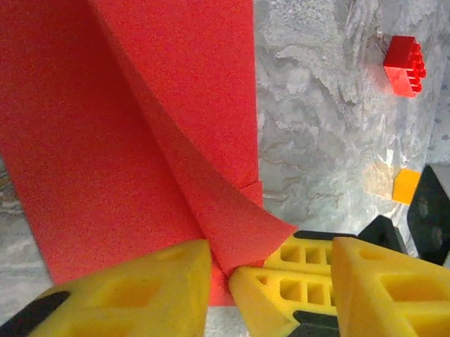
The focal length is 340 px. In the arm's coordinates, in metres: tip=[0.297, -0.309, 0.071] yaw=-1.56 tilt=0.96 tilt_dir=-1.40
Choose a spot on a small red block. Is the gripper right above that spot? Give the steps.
Small red block: at (404, 63)
Going straight down, the gripper lands at: (148, 200)
Offset right in the image ≈ 0.246 m
Offset up in the image ≈ 0.024 m
Image right, in the arm's axes = (cos(yaw), sin(yaw)) = (cos(-1.56), sin(-1.56)) = (0.011, -1.000)
Image up, in the arm's axes = (-sin(yaw), cos(yaw)) = (1.000, 0.011)
Move = offset right * image right + offset up * image up = 0.246 * (0.011, -1.000) + 0.024 * (1.000, 0.011) = (0.027, -0.246) m
New position = tip + move = (0.297, -0.309) + (0.027, -0.246) = (0.324, -0.555) m
Length of the move = sqrt(0.027^2 + (-0.246)^2) = 0.247 m
Lined up (within 0.02 m)? 0.247 >= 0.02, so no
